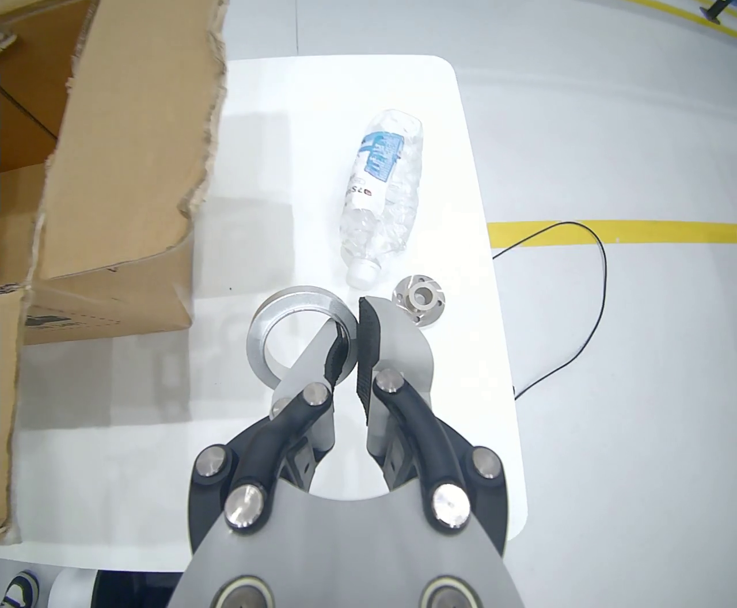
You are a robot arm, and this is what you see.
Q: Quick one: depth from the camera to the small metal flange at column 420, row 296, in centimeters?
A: 30.9 cm
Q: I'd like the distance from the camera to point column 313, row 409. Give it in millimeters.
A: 78 mm
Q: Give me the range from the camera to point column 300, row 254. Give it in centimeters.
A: 31.1 cm
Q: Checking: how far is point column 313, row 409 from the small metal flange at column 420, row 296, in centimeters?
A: 24.7 cm
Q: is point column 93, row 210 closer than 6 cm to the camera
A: no
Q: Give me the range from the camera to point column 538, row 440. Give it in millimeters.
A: 868 mm
